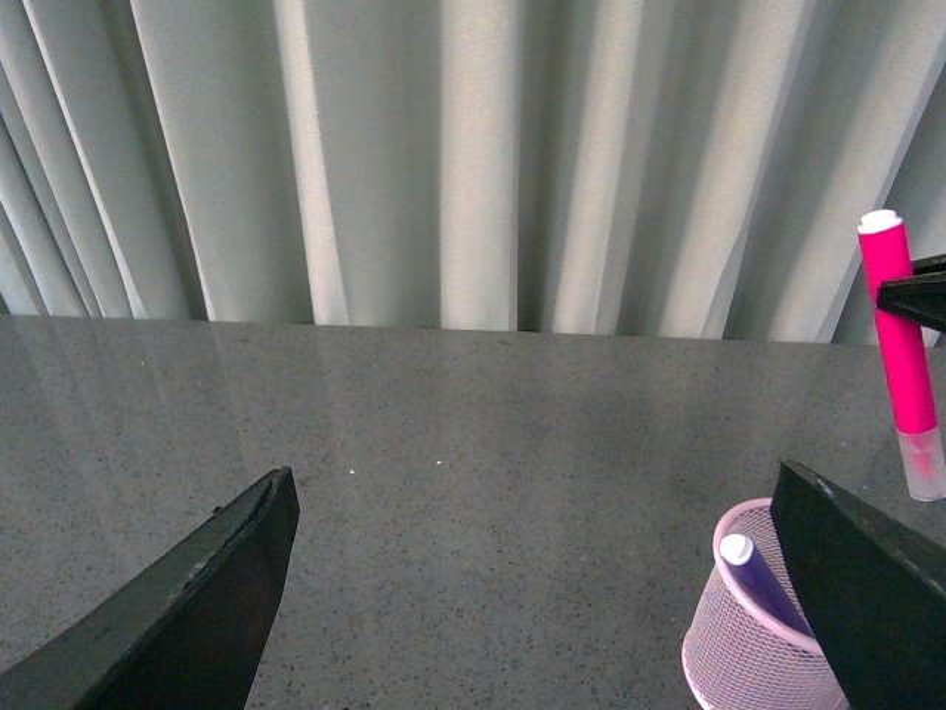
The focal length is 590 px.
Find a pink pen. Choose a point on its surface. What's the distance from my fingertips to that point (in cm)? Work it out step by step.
Where the fingertips would meet: at (524, 488), depth ≈ 10.2 cm
Pink pen: at (881, 232), depth ≈ 26.4 cm
Forward = object depth − fingertip depth = 26.4 − 10.2 = 16.2 cm
Right of the fingertips ≈ 17.6 cm
Down from the fingertips ≈ -8.0 cm
Total distance = √(forward² + right² + down²) = √(16.2² + 17.6² + (-8.0)²) = 25.2 cm
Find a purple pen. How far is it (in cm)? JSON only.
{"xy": [750, 570], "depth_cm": 26.6}
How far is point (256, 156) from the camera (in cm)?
60.5
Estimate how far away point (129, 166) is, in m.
0.596
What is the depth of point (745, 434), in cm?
52.9
